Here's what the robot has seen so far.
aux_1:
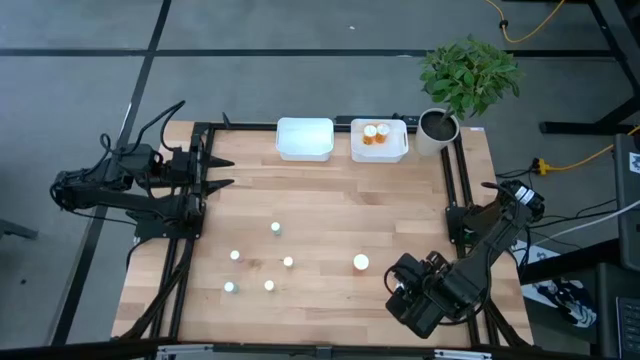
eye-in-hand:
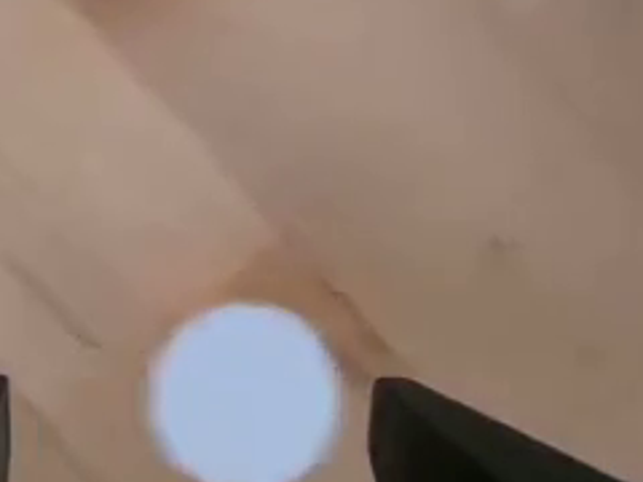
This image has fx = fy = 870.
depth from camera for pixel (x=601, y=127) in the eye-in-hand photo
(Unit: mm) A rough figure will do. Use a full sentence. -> In camera coordinates, pixel (x=601, y=127) in the eye-in-hand photo has a depth of 291 mm.
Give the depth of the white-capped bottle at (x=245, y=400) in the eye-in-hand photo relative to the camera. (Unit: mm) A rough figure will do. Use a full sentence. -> The camera sees the white-capped bottle at (x=245, y=400) in the eye-in-hand photo at a depth of 207 mm.
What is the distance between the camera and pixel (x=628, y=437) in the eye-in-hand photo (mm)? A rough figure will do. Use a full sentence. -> Pixel (x=628, y=437) in the eye-in-hand photo lies at roughly 298 mm from the camera.
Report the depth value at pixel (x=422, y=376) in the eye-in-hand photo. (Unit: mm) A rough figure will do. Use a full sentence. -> The estimated depth of pixel (x=422, y=376) in the eye-in-hand photo from the camera is 284 mm.
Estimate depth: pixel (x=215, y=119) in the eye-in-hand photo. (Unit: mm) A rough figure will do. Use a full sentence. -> Measured from the camera, pixel (x=215, y=119) in the eye-in-hand photo is 268 mm away.
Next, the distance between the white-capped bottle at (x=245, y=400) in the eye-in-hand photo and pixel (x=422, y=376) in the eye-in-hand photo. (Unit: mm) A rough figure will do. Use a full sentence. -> The segment joining the white-capped bottle at (x=245, y=400) in the eye-in-hand photo and pixel (x=422, y=376) in the eye-in-hand photo has a length of 91 mm.
